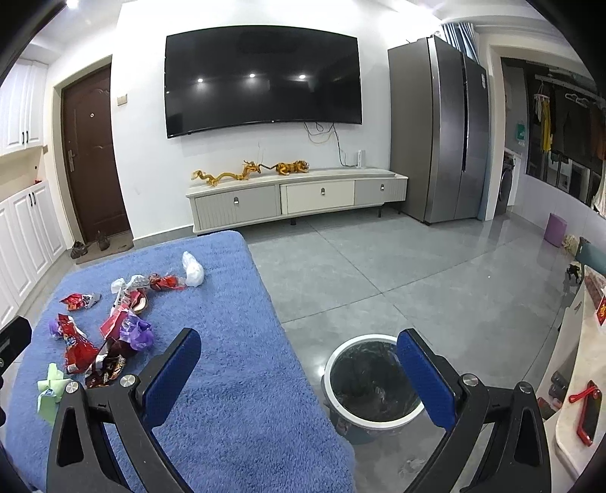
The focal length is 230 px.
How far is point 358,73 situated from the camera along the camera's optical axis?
4.736 ft

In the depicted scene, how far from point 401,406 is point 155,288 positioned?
2.083 ft

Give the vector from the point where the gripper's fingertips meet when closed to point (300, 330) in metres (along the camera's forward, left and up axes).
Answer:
(0.781, -0.003, -0.232)

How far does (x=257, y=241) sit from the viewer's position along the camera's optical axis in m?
1.615

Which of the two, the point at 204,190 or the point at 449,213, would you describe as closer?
the point at 204,190

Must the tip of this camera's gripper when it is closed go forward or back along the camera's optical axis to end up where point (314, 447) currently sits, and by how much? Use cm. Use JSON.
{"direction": "forward", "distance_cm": 4.1}

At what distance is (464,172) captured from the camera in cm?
164.9

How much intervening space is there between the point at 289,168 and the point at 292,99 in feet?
1.858

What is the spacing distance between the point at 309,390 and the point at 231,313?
0.168 meters

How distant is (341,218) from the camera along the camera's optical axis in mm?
1971

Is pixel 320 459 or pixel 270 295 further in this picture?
pixel 270 295

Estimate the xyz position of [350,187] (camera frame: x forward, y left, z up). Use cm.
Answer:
(173.7, -40.3, 60.4)

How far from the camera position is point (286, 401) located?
0.218m

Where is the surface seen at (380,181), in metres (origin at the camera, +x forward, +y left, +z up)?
(1.797, -0.677, 0.691)

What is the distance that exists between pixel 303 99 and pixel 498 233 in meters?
2.263

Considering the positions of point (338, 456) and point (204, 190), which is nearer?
point (338, 456)

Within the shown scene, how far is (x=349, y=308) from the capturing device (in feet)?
3.342

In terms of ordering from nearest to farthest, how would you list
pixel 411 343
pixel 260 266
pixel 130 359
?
pixel 411 343, pixel 130 359, pixel 260 266

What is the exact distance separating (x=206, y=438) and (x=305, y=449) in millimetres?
99

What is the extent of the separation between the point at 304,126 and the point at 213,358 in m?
1.847

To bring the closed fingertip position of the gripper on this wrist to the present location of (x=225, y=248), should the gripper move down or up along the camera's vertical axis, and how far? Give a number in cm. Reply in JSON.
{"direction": "up", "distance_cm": 7.2}

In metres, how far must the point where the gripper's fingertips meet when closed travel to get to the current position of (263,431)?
0.146

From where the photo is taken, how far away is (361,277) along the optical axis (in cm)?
122.0

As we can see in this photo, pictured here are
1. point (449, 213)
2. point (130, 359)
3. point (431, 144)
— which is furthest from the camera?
point (449, 213)

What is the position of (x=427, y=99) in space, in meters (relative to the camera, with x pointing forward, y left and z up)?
(1.334, -1.039, 1.338)

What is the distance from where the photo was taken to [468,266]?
4.139 feet

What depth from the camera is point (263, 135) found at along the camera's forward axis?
1.576 metres
